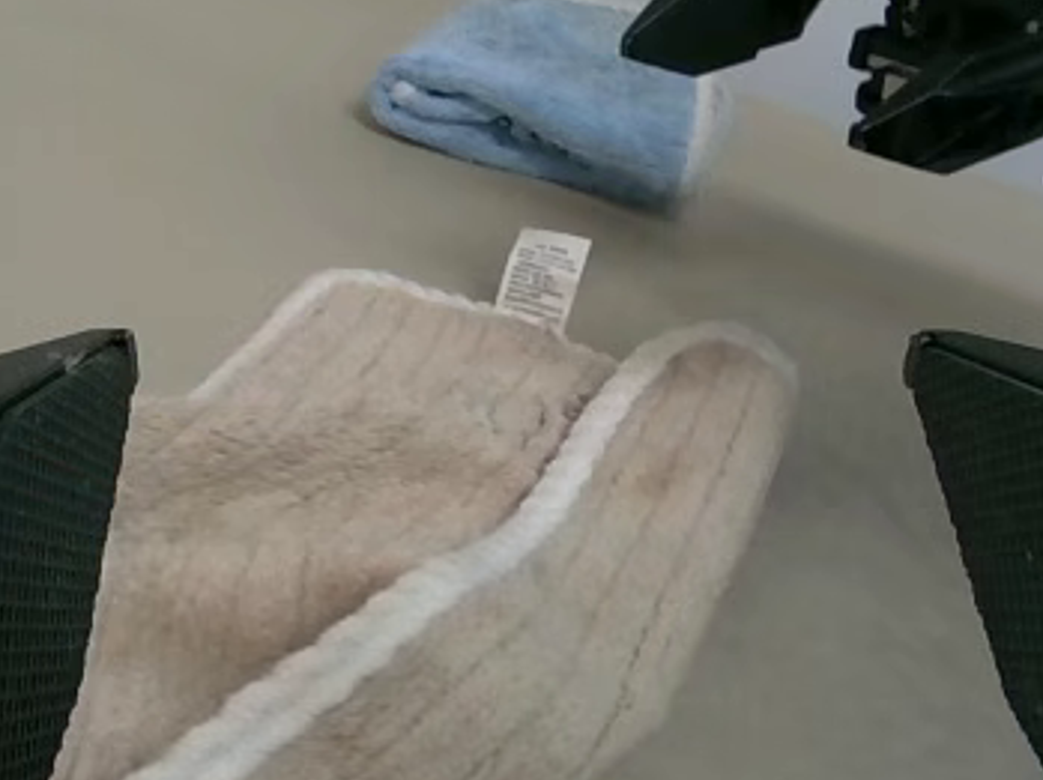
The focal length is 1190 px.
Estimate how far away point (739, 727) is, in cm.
24.6
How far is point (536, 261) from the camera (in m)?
0.400
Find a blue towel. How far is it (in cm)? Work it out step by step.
Location: (524, 88)
Endpoints: (414, 47), (719, 132)
Span in the image = √((719 − 414)² + (132 − 47)²) = 317 px
True span ≈ 13.7 cm
Depth = focal length × true span ÷ span in the image = 1190 × 13.7 ÷ 317 = 51.4 cm
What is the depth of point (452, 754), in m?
0.213
